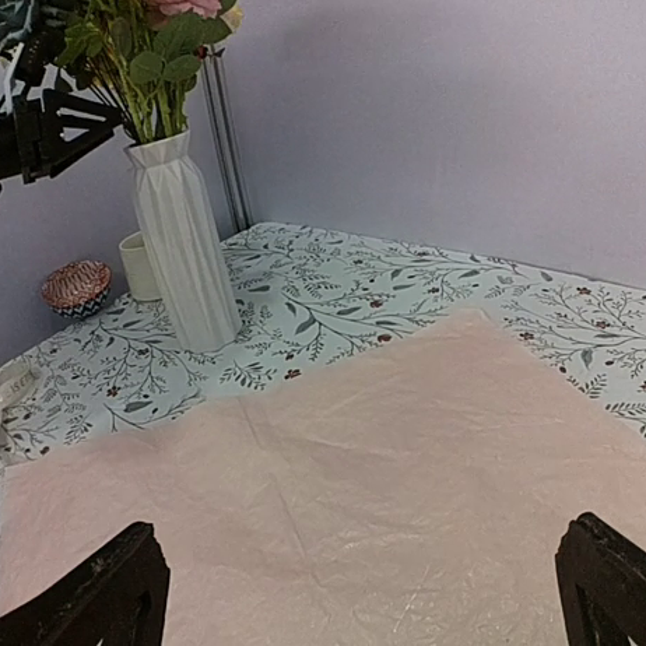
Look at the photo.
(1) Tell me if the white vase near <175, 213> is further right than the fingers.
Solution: no
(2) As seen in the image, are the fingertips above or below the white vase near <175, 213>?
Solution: below
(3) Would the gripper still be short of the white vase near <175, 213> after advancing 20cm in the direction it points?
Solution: yes
